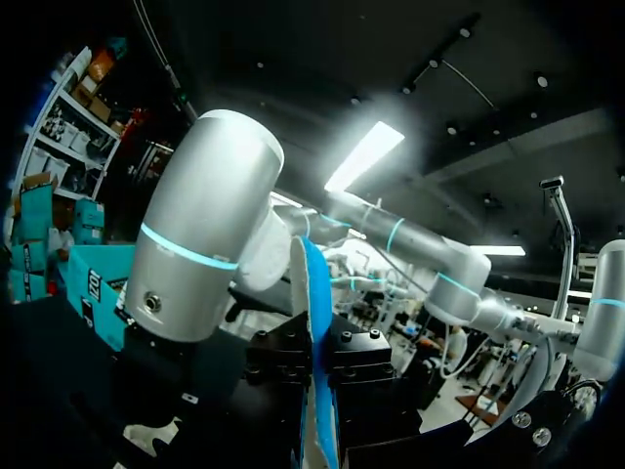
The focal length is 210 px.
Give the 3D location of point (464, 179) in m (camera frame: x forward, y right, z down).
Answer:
(2.353, 2.108, -0.891)

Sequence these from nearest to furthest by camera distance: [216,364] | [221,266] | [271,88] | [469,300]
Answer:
1. [221,266]
2. [469,300]
3. [216,364]
4. [271,88]

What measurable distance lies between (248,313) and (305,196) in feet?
12.633

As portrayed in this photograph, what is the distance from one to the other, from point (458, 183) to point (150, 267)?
337.0cm

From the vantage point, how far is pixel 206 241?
0.129 meters

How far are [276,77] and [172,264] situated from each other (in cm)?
283.7

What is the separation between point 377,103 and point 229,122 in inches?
95.63

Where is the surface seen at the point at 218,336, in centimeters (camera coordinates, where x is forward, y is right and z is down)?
(62.5, -36.3, 34.6)

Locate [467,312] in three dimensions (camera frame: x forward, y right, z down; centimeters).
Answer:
(36.5, 34.2, 16.4)

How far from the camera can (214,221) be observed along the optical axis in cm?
13.0

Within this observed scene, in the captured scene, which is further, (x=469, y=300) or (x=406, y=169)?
(x=406, y=169)

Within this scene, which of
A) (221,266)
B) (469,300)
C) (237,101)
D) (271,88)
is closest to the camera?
(221,266)

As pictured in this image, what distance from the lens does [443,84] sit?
48.76 inches

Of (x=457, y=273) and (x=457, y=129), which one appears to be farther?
(x=457, y=129)

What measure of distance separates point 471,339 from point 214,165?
14.733 feet

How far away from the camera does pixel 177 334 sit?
12.2cm

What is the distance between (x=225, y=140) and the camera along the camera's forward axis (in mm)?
124

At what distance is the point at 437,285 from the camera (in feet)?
1.335

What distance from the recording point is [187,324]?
12.7 centimetres

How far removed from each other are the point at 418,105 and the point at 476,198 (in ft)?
6.216

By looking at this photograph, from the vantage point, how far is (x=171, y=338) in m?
0.119

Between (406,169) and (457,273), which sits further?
(406,169)

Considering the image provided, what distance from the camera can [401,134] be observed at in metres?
1.489
